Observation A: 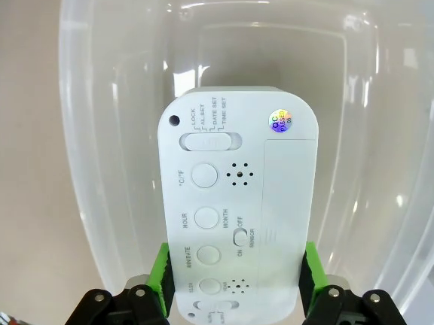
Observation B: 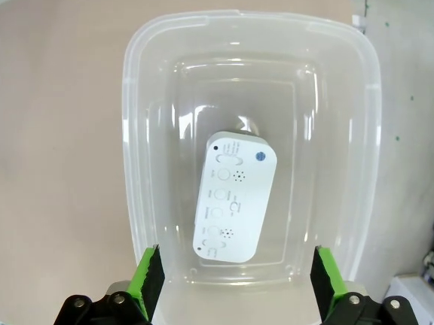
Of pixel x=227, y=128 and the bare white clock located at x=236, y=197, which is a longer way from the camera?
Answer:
Pixel x=227, y=128.
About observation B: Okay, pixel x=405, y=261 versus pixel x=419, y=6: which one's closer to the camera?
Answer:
Pixel x=419, y=6.
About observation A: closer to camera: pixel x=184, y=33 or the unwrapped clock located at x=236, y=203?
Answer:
The unwrapped clock located at x=236, y=203.
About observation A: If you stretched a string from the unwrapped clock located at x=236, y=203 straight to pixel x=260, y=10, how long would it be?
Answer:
5.9 inches.
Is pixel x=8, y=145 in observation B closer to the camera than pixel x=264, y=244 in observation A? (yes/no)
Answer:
No.
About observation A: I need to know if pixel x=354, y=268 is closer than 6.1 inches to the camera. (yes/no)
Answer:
No.
